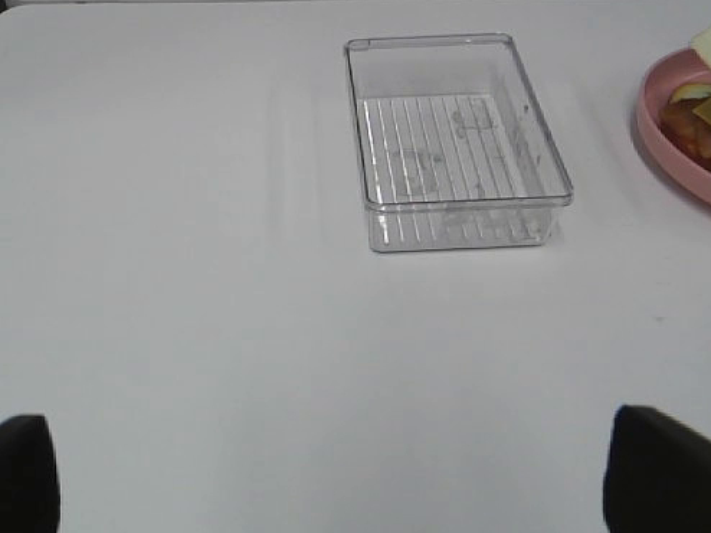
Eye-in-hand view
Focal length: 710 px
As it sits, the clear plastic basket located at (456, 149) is 4.8 centimetres tall.
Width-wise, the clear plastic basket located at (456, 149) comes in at 13.9 centimetres.
